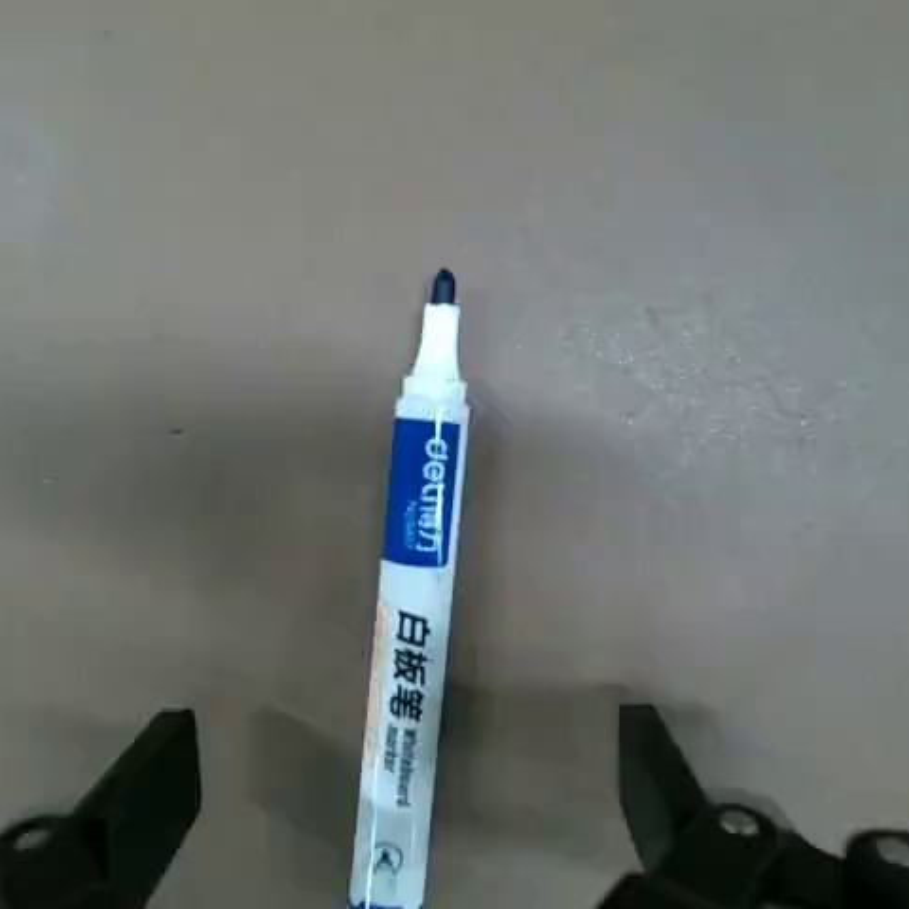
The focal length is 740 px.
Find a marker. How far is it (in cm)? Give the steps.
Pixel: (415, 589)
Edges: (379, 587), (452, 594)
Span in pixels = √((452 − 379)² + (594 − 587)²) = 73 px
True span ≈ 1.5 cm
Distance = focal length × true span / span in pixels = 740 × 1.5 / 73 = 15.2 cm
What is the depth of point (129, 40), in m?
0.15
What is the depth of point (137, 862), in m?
0.11
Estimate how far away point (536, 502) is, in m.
0.15
